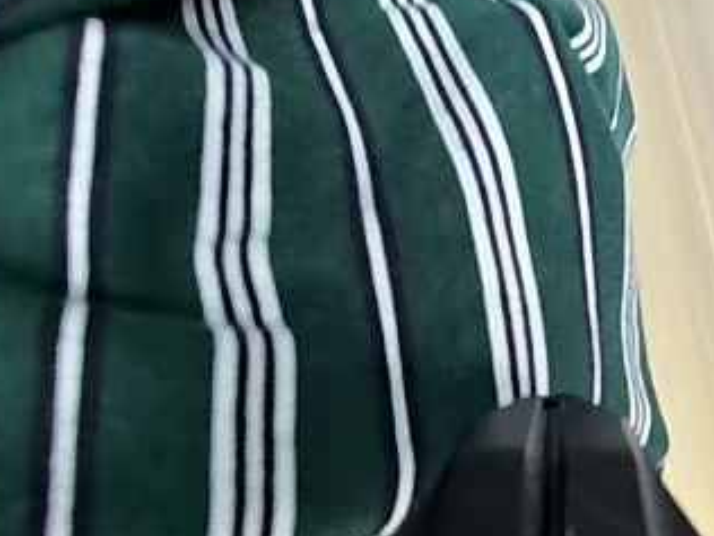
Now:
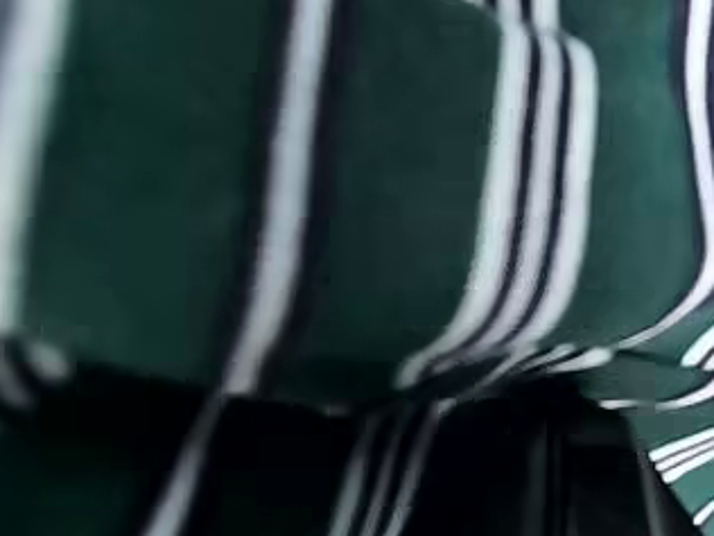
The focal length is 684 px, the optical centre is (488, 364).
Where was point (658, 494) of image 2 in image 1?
on the gripper
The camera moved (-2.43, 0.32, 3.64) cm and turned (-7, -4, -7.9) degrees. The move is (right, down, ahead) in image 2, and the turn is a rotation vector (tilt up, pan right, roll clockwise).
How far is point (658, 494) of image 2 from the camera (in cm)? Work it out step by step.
Same point in image 1: it moves with the camera, so can't triangulate
Depth: about 6.7 cm
